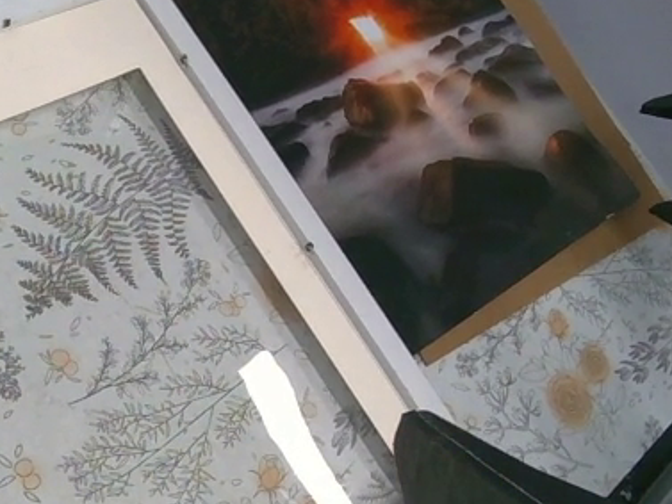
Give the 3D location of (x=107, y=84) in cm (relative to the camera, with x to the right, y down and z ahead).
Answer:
(-14.2, -10.4, 46.8)

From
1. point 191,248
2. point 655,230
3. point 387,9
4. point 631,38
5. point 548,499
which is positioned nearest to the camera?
point 548,499

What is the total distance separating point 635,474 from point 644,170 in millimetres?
263

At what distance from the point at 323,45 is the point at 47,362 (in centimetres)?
31.3

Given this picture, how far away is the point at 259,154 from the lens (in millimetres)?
479

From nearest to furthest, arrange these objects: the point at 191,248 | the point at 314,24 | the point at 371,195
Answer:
the point at 191,248 < the point at 371,195 < the point at 314,24

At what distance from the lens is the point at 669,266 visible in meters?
0.674

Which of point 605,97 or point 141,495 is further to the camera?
point 605,97

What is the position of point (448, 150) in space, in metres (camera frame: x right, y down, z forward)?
(0.078, -0.073, 0.595)

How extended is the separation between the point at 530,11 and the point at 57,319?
0.502 meters

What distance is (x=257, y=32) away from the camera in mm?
547

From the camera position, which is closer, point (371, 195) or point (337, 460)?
point (337, 460)

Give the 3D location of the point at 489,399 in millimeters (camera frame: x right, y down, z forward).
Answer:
(98, 99, 526)

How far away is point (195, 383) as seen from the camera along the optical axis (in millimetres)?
421

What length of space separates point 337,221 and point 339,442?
14.7 centimetres

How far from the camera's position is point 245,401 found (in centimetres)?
43.2

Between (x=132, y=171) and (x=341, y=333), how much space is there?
0.159 meters

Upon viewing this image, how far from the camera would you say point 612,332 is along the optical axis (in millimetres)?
610

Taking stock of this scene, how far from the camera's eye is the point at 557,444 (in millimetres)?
541

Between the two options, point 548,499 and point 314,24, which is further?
point 314,24

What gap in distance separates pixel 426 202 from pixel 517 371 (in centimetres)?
13.2

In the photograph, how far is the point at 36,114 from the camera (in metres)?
0.435

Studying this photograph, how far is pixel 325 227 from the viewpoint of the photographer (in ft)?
1.673
